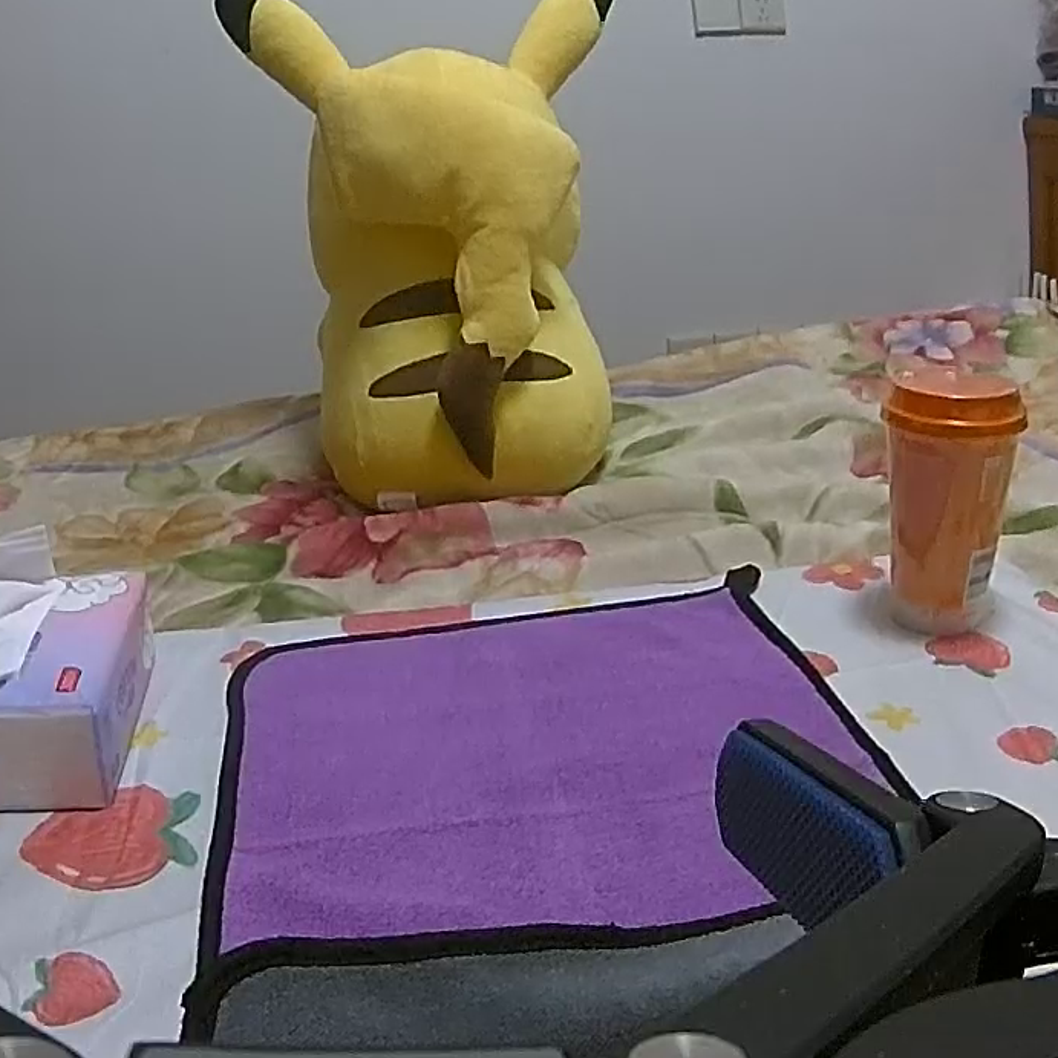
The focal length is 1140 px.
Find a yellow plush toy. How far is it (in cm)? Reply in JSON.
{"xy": [463, 365], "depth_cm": 81.5}
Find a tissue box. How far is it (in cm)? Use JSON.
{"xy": [54, 731], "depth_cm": 48.1}
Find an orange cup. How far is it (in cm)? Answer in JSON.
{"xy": [956, 426], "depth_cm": 52.0}
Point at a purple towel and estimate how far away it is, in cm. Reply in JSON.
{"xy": [513, 772], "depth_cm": 48.7}
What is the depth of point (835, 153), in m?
1.82
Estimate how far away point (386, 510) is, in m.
0.89
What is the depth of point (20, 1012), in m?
0.36
